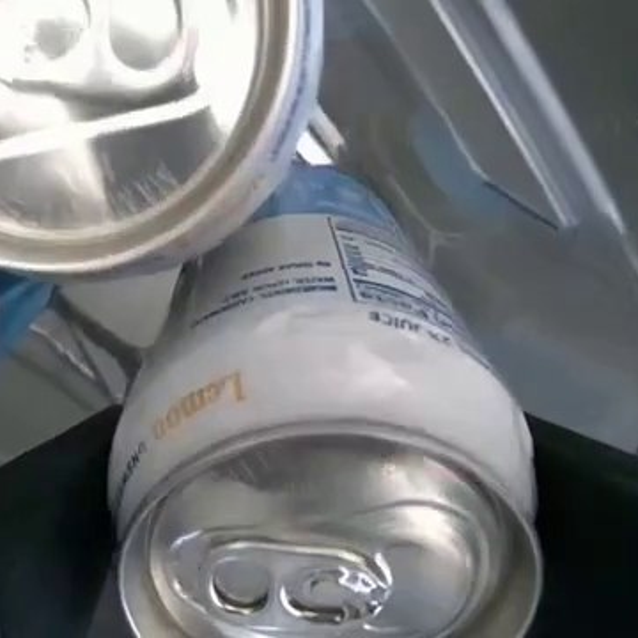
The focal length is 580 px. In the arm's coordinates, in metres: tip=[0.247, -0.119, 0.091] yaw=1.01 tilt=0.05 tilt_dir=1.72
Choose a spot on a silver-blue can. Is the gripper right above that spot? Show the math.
Silver-blue can: pixel (325, 530)
Where the gripper would land: (310, 423)
Gap right in the image ~ -0.003 m
Gap up in the image ~ 0.004 m
Image right, in the arm's axes = (cos(yaw), sin(yaw)) = (cos(1.01), sin(1.01)) = (0.532, 0.847)
Image up, in the arm's axes = (-sin(yaw), cos(yaw)) = (-0.847, 0.532)
Move = gap right * image right + gap up * image up = -0.003 * (0.532, 0.847) + 0.004 * (-0.847, 0.532) = (-0.005, 0.000) m
Target = tip + move = (0.247, -0.119) + (-0.005, 0.000) = (0.242, -0.119) m
Distance to move = sqrt((-0.005)**2 + 0.000**2) = 0.005 m
Lined up (within 0.02 m)? 0.005 < 0.02, so yes
